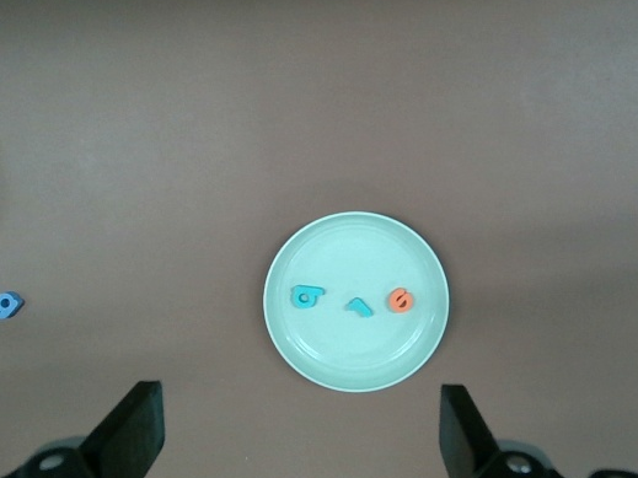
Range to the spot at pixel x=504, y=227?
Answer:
51.7cm.
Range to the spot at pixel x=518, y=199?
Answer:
51.3cm.
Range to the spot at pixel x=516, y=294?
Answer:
52.6cm.
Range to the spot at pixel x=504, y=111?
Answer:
50.2cm.
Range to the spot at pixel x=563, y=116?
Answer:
49.8cm.
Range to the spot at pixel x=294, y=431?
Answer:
56.3cm.
